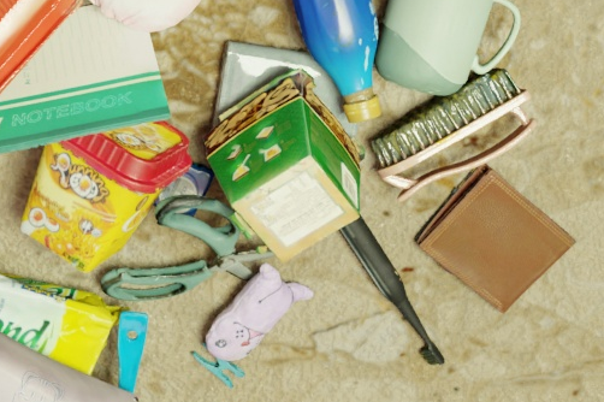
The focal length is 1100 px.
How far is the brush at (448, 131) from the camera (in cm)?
99.0
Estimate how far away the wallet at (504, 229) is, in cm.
104.4
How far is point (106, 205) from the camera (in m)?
0.885
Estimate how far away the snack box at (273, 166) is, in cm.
93.2
